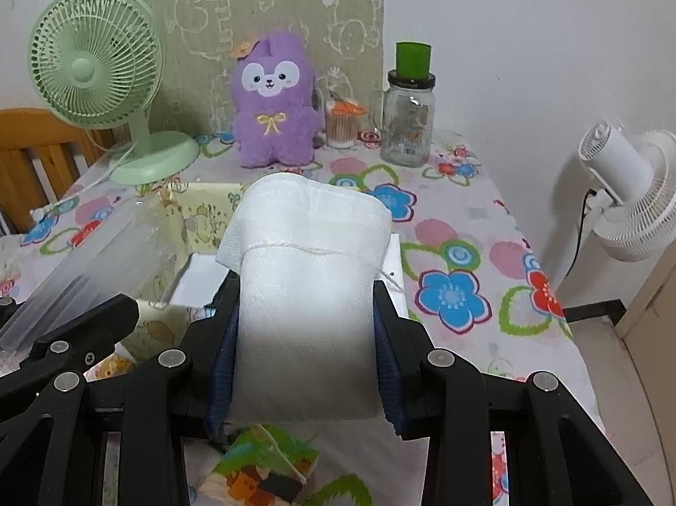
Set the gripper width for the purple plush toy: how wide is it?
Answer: 4.8 in
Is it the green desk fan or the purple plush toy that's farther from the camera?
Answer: the purple plush toy
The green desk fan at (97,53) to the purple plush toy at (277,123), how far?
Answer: 11.1 in
